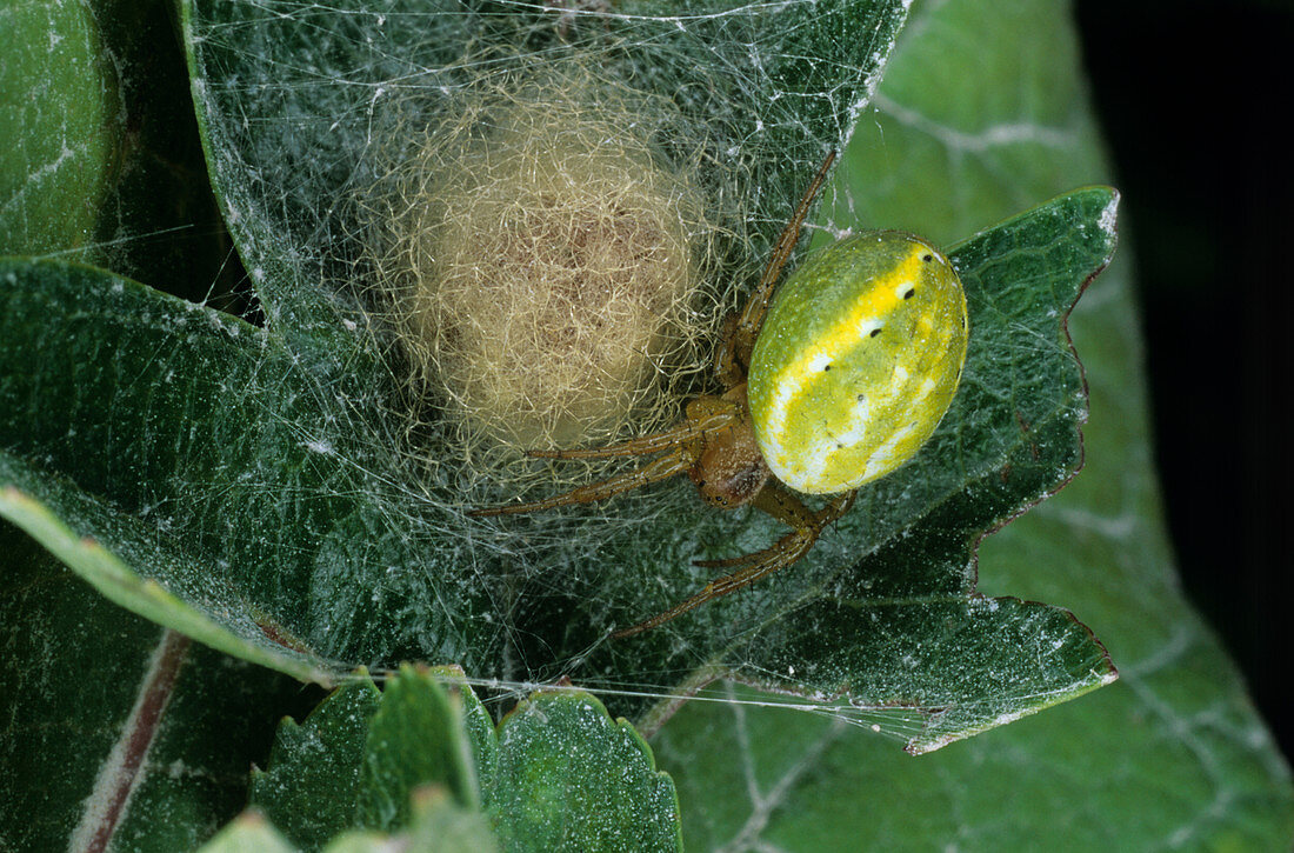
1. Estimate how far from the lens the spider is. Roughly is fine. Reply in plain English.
The distance from the camera to the spider is 31 mm.
